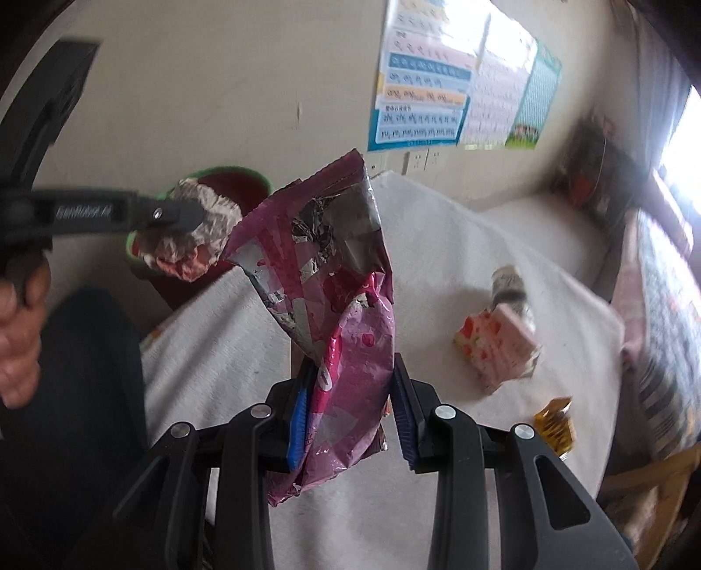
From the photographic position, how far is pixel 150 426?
6.88 inches

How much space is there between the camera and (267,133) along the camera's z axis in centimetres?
47.1

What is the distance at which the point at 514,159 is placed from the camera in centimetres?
106.5

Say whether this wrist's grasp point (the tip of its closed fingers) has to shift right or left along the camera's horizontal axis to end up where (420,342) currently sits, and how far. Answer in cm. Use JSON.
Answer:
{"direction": "right", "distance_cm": 6.8}

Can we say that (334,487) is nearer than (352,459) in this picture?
No

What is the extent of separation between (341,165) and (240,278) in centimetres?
22.2

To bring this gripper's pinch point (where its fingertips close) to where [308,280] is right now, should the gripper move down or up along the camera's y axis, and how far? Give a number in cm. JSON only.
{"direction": "up", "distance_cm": 4.3}

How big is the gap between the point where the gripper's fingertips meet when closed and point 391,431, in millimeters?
113

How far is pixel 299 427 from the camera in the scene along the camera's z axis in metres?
0.075

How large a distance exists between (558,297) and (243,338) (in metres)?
0.425

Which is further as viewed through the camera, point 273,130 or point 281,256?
point 273,130

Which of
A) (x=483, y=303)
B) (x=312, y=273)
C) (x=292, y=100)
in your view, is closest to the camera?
(x=312, y=273)

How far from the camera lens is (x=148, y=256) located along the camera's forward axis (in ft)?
0.478

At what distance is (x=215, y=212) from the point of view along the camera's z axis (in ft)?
0.519

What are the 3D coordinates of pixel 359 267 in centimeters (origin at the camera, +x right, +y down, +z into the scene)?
(0.3, -1.1, 10.9)

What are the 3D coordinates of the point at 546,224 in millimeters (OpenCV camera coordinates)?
(1207, -438, 1293)

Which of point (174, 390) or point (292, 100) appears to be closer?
point (174, 390)

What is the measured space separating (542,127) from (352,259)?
1.630m

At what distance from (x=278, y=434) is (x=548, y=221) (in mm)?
1856

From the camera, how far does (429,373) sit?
0.240 meters

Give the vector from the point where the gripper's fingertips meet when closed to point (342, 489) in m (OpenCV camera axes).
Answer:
(-0.008, 0.117, 0.043)

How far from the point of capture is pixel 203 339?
0.236 m

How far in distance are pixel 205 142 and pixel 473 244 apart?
51.8cm

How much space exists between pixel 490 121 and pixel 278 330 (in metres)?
1.064

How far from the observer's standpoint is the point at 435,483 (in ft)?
0.581

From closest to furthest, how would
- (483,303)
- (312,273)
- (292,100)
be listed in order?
(312,273) < (483,303) < (292,100)

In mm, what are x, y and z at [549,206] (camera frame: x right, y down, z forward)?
(1414, -635, 1453)
